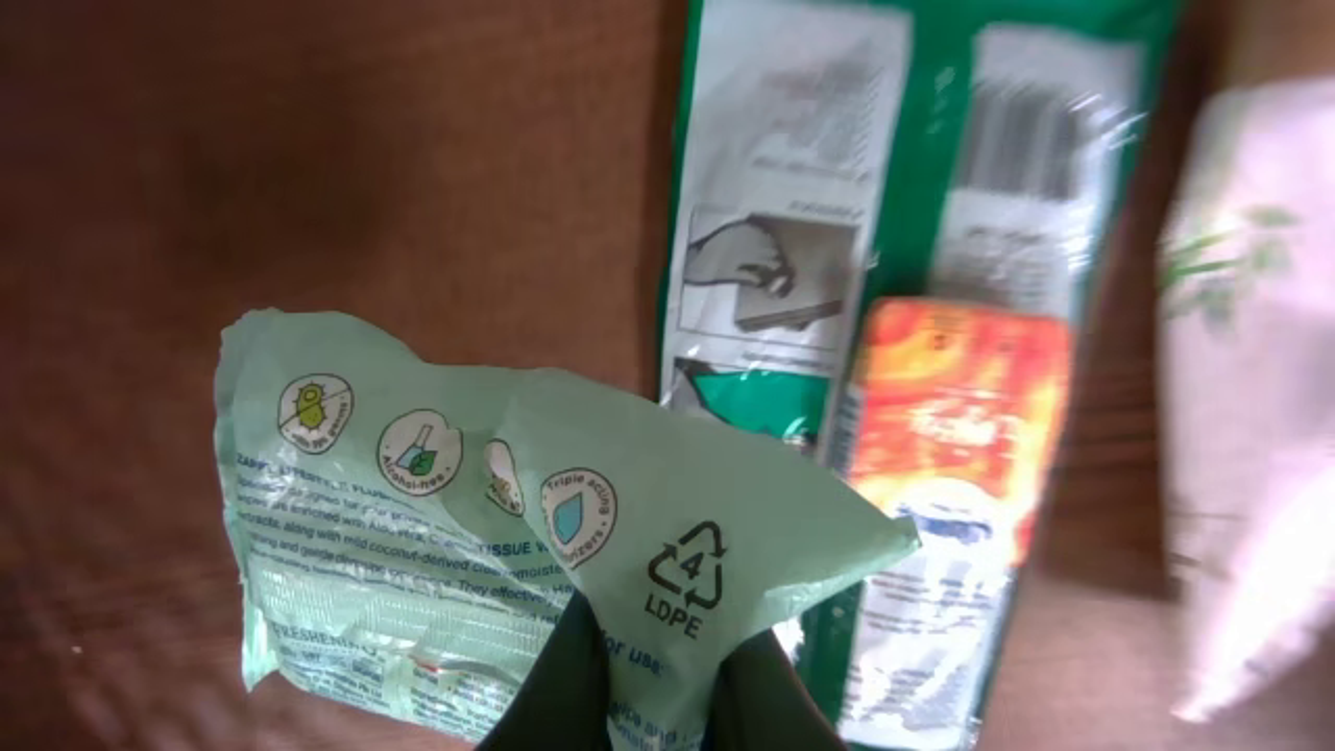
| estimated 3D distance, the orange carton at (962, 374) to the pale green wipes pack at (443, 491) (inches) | 5.9 |
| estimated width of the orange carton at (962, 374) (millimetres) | 57 |
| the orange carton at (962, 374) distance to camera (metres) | 0.191 |
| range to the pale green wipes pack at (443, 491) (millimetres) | 99 |
